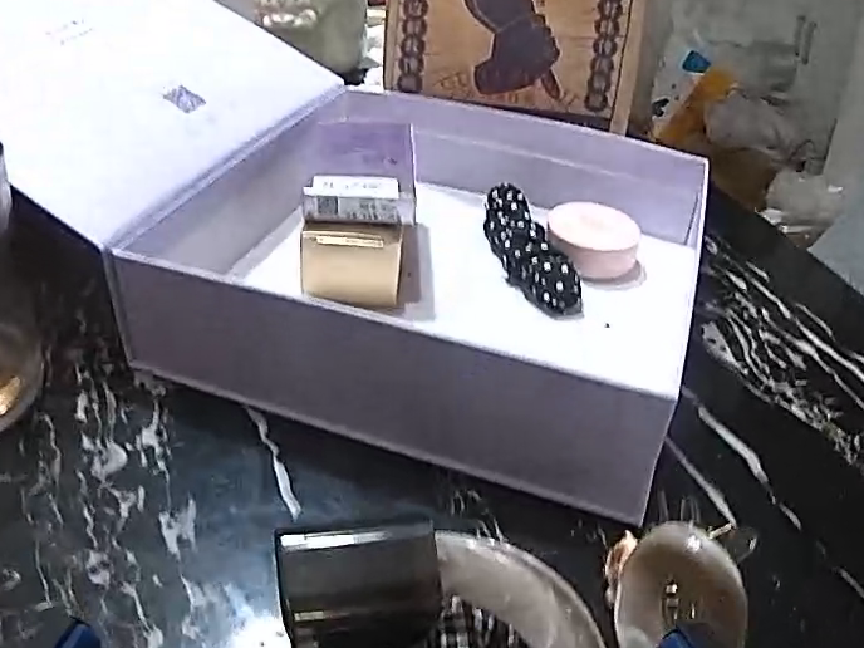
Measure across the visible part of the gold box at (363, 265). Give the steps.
Real size ≈ 4.5 cm
Edge pixels: (301, 263), (401, 267)
Size in pixels = √((401 − 301)² + (267 − 263)²) = 100 px
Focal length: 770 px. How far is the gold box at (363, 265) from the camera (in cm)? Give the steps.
Depth = focal length × real size / size in pixels = 770 × 4.5 / 100 = 34.6 cm
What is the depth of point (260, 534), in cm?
26.3
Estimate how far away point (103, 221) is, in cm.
29.8
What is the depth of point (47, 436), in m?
0.296
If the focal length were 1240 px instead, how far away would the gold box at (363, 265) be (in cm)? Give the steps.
Depth = focal length × real size / size in pixels = 1240 × 4.5 / 100 = 55.8 cm
